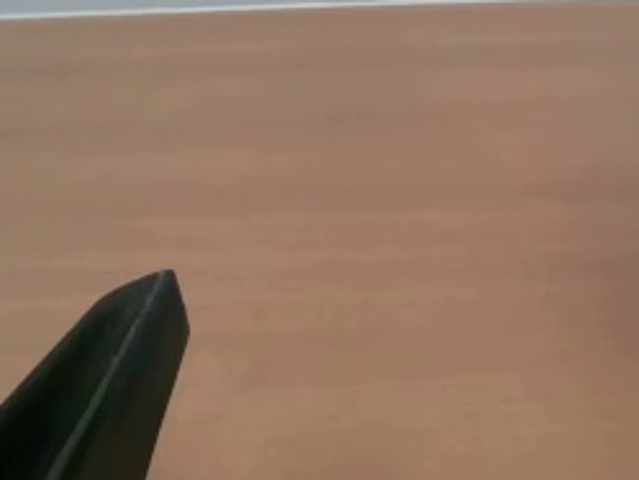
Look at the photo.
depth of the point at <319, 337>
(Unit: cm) 42.7cm
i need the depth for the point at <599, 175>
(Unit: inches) 20.4in
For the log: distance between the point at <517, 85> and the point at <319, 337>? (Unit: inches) 11.7in
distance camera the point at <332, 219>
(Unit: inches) 20.0in
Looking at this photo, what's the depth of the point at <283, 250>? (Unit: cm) 48.8cm
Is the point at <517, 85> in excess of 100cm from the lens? no
